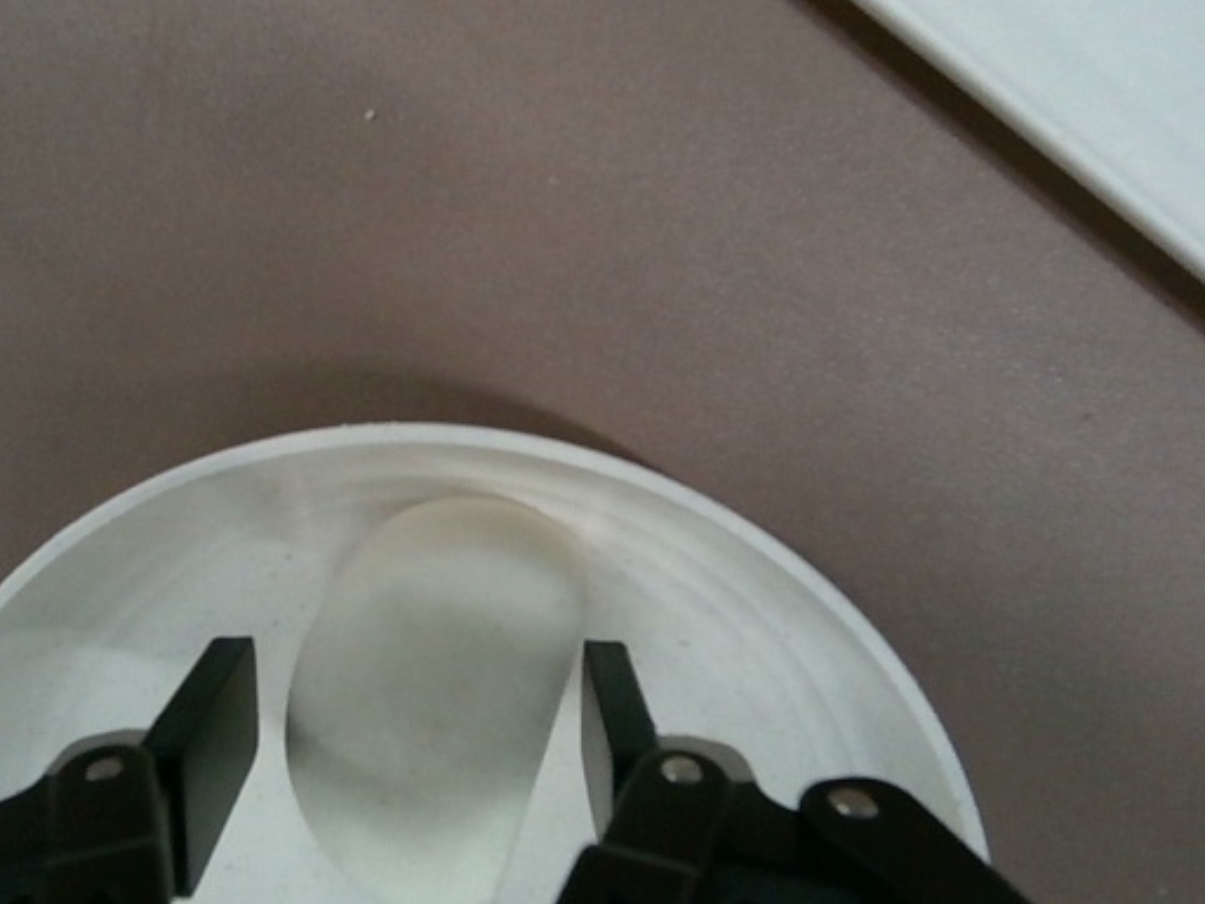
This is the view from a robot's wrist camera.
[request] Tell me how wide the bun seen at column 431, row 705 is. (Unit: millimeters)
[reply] about 42mm
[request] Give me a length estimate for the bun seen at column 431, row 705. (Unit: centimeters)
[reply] about 6.2cm
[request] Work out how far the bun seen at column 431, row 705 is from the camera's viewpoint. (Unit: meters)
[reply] about 0.136m
